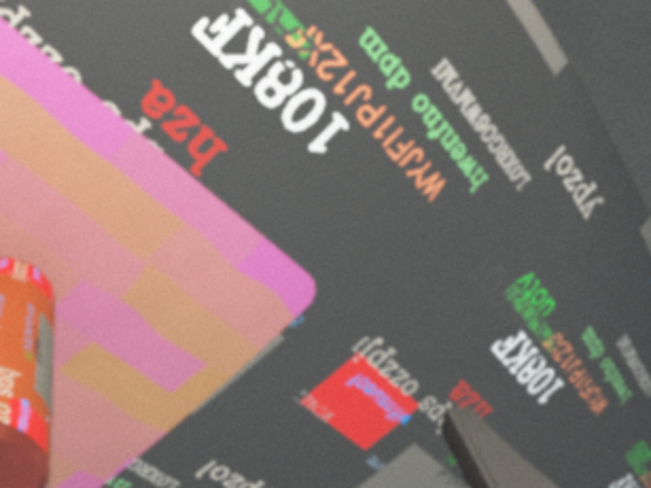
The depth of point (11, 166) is 12 inches.
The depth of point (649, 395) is 23 inches.
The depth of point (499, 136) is 16 inches.
